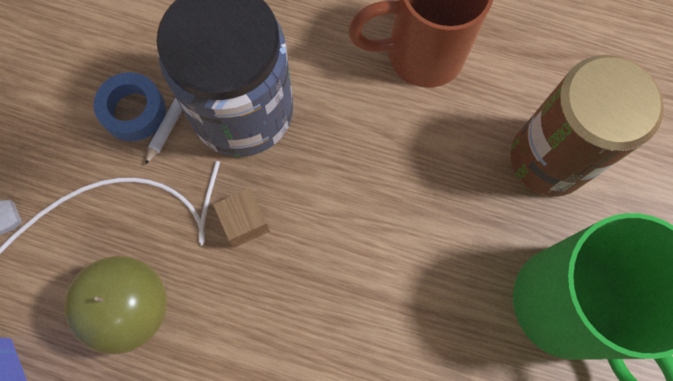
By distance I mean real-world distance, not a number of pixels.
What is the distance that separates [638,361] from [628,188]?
0.446 ft

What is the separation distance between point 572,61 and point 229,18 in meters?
0.303

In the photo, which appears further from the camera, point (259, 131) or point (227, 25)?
point (259, 131)

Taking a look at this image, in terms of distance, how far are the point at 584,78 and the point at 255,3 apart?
218mm

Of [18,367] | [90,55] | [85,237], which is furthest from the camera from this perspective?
[90,55]

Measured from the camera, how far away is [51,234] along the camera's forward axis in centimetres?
49.0

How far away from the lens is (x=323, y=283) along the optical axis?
48.3 cm

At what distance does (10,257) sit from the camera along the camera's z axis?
485mm

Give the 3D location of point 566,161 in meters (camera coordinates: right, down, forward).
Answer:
(0.158, -0.020, 0.429)

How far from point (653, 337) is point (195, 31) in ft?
1.176

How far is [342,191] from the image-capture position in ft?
1.651

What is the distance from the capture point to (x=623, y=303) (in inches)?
18.83

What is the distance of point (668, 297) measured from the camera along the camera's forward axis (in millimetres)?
415

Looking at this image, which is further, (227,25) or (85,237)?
(85,237)

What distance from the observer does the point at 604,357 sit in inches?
15.78

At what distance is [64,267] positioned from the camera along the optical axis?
48.4 cm

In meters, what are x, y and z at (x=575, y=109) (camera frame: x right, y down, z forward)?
(0.151, -0.051, 0.393)
